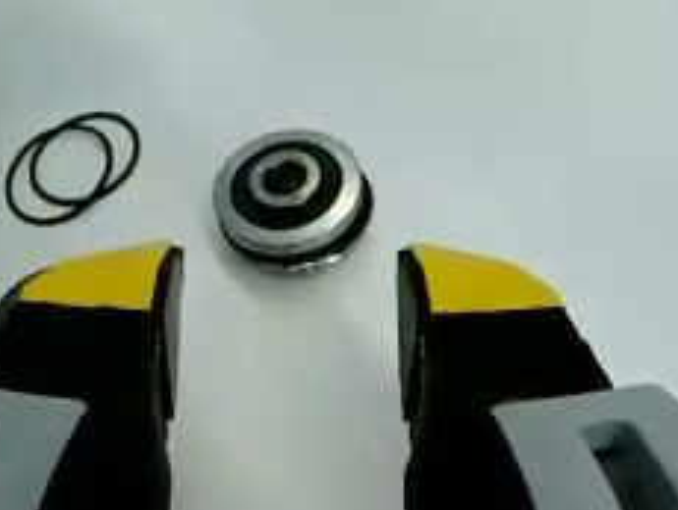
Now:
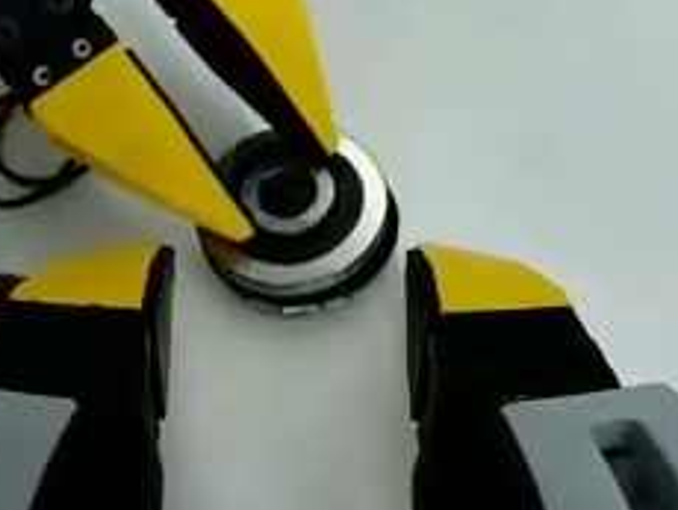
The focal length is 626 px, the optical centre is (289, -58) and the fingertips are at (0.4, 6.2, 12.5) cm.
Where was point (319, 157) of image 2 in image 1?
[306, 148]
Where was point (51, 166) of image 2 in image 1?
[84, 188]
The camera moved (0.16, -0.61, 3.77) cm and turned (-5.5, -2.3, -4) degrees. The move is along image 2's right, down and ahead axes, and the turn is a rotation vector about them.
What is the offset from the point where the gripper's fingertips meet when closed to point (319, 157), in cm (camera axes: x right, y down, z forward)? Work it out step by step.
Match in image 1: (306, 148)
Lens distortion: small
Without the rotation = (306, 148) rotated by (5.5, 2.3, 4) degrees = (318, 85)
Shift in y = 85 - 157 = -72 px
Pixels from centre = 85 - (-58) = 143 px
Depth = (focal length * move down - pixels from centre * move ahead) / shift = (626 * (-0.61) - 143 * 3.77) / (-72) = (-381.86 - 539.11) / (-72) = -920.97 / (-72) = 12.8 cm
Right of the camera ≈ 0.7 cm
Down from the camera ≈ 4.6 cm
Offset = (right, down, depth) - fingertips = (0.7, 4.6, 12.8) - (0.4, 6.2, 12.5) = (0.3, -1.6, 0.3) cm
Would the fingertips close on that exact spot? maybe
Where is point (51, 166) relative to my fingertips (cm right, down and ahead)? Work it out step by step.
Match in image 1: (84, 188)
Lens distortion: significant, but it mostly cancels in the depth
Without the rotation = (84, 188) rotated by (5.5, 2.3, 4) degrees = (103, 105)
Shift in y = 105 - 166 = -61 px
Pixels from centre = 105 - (-58) = 163 px
Depth = (focal length * move down - pixels from centre * move ahead) / shift = (626 * (-0.61) - 163 * 3.77) / (-61) = (-381.86 - 614.51) / (-61) = -996.37 / (-61) = 16.3 cm
Right of the camera ≈ -6.8 cm
Down from the camera ≈ 6.5 cm
Offset = (right, down, depth) - fingertips = (-6.8, 6.5, 16.3) - (0.4, 6.2, 12.5) = (-7.2, 0.3, 3.8) cm
Would the fingertips close on that exact spot? no
